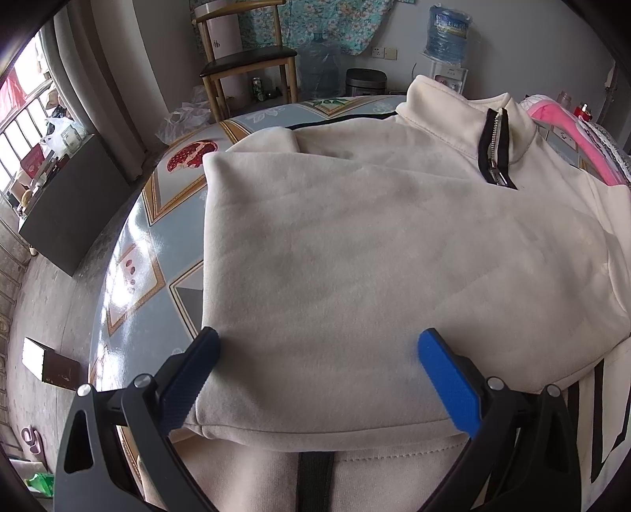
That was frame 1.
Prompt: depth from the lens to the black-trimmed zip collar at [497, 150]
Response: It's about 168 mm away.

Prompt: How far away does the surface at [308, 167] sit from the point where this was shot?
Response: That's 163 mm.

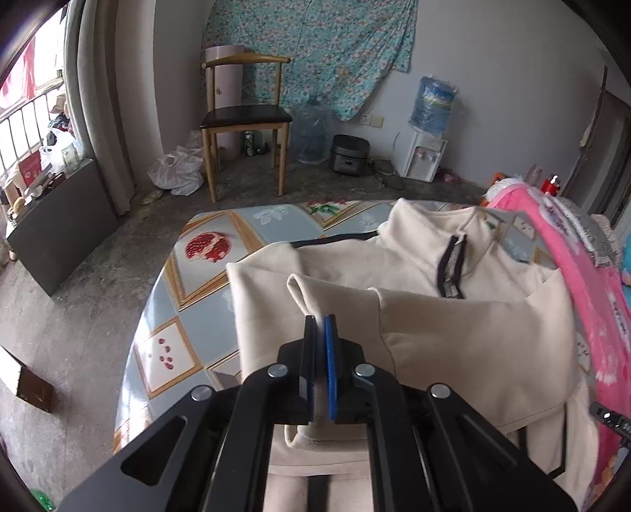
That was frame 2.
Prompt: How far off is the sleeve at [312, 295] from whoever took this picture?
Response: I'd estimate 148 mm.

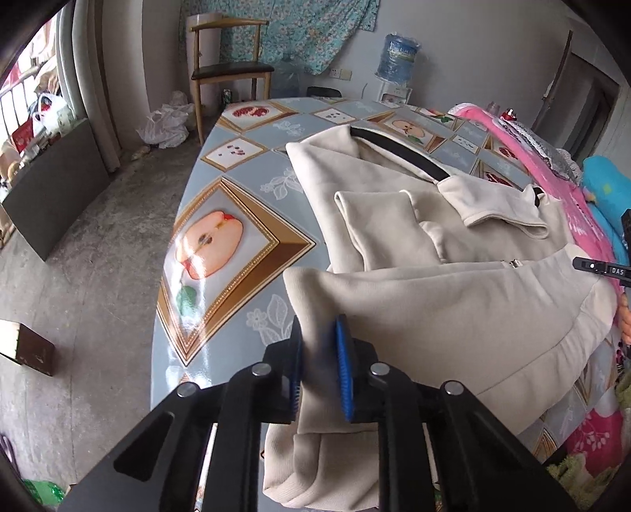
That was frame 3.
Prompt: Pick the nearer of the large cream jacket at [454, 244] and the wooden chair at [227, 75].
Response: The large cream jacket is in front.

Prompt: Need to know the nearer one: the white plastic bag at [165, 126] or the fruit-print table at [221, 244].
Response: The fruit-print table is nearer.

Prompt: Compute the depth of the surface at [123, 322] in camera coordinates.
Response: That's 553 mm.

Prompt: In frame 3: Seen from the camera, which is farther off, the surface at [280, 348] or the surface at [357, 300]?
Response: It would be the surface at [357, 300].

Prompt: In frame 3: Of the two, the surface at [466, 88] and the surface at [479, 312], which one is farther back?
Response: The surface at [466, 88] is further.

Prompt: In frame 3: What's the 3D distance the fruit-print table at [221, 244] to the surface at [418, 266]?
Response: Around 155 mm.

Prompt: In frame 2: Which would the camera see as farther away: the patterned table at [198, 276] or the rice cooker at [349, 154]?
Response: The rice cooker, it's more distant.

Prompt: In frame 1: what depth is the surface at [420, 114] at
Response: Its depth is about 191 mm.

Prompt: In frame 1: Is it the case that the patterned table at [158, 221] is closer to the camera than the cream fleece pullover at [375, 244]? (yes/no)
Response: No.

